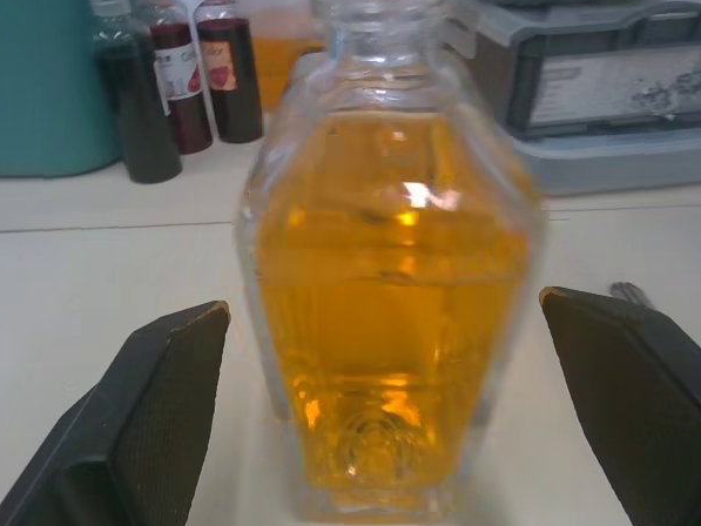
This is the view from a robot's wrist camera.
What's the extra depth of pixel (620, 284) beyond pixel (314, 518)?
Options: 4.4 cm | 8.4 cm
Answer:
8.4 cm
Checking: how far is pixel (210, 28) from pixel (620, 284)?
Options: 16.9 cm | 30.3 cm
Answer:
30.3 cm
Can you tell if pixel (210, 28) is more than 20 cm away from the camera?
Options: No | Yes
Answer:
Yes
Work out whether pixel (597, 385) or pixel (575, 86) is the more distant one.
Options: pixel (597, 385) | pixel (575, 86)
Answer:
pixel (575, 86)
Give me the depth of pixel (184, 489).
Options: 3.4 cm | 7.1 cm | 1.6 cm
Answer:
7.1 cm
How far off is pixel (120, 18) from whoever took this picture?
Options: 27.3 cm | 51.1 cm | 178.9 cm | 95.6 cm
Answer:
27.3 cm
